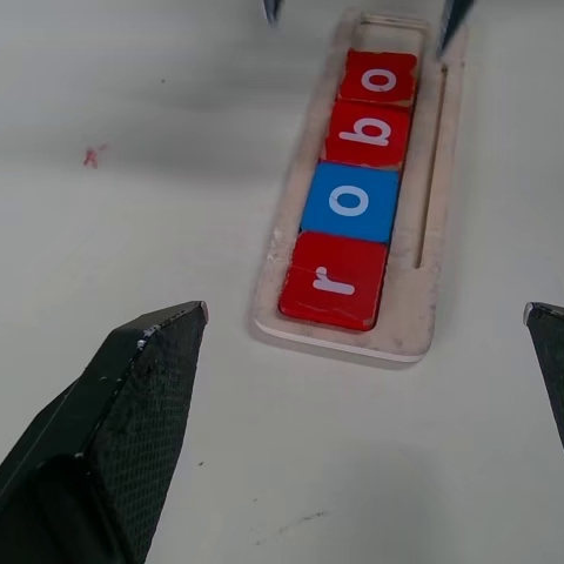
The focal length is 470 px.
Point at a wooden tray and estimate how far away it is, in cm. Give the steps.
Pixel: (435, 252)
Edge pixels: (292, 169), (447, 199)
Size in pixels = sqrt((447 - 292)^2 + (199 - 169)^2) = 158 px
True size ≈ 5.9 cm
Depth = focal length * true size / size in pixels = 470 * 5.9 / 158 = 17.6 cm
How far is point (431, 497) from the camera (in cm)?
13.1
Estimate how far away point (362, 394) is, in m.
0.14
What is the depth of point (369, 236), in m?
0.16
